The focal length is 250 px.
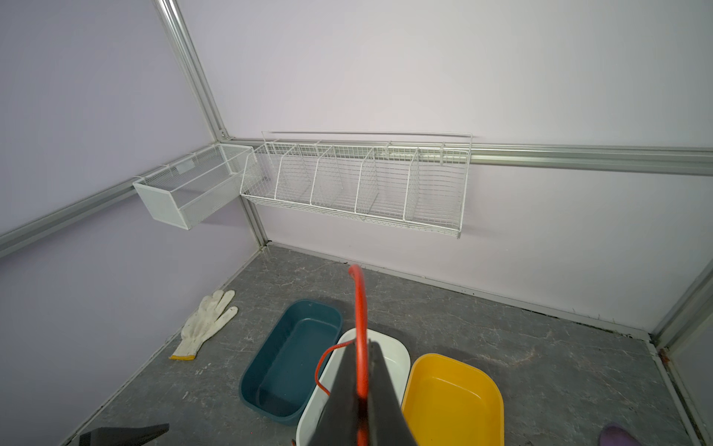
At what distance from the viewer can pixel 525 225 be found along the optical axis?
58.0cm

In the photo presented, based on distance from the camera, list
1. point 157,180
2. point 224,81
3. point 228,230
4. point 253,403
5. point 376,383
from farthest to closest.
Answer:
point 228,230 > point 224,81 > point 157,180 > point 253,403 > point 376,383

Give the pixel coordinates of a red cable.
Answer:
(360, 305)

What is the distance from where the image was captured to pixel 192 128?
0.742 m

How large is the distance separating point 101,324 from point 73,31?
0.602 metres

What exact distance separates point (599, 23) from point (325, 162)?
0.579 meters

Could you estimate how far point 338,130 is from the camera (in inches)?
25.23

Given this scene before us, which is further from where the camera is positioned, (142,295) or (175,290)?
(175,290)

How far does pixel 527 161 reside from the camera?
0.494 metres

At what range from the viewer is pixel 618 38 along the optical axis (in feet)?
1.224

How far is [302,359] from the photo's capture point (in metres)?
0.606

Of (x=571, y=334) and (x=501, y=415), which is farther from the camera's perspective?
(x=571, y=334)

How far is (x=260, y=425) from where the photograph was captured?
0.513 meters

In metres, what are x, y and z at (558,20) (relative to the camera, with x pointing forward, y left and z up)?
(0.389, -0.309, 0.283)

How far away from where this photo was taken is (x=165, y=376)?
622 millimetres

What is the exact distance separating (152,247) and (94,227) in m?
0.130

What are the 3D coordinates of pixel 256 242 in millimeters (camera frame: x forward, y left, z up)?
(1014, 423, -106)

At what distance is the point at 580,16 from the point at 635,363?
2.089ft
